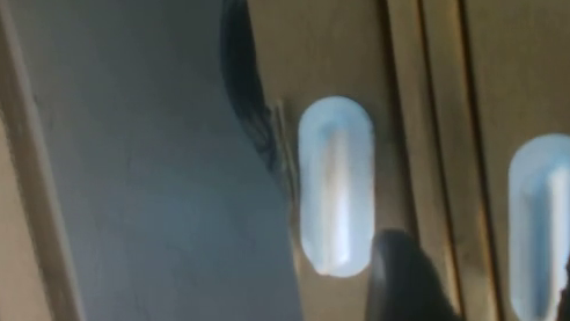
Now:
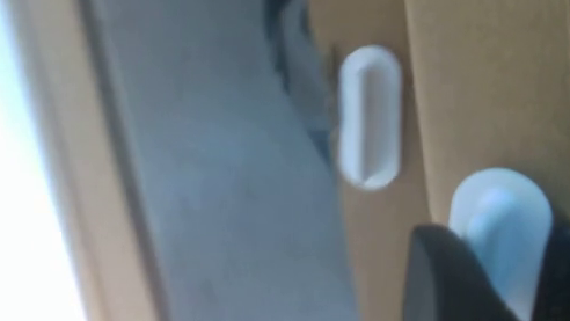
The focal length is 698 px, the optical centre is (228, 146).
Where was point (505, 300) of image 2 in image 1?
on the gripper
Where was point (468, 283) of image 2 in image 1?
on the gripper
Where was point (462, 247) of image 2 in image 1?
on the gripper
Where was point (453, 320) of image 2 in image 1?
on the gripper
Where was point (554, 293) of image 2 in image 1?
on the gripper
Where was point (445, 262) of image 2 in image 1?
on the gripper
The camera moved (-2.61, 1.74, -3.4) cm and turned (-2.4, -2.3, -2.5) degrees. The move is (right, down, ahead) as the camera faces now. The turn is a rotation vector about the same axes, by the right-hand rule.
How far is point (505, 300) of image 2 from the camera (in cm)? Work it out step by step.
Match in image 1: it moves with the camera, so can't triangulate
Estimated depth ~ 8.9 cm
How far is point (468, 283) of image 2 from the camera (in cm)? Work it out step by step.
Match in image 1: it moves with the camera, so can't triangulate
Estimated depth ~ 9.3 cm
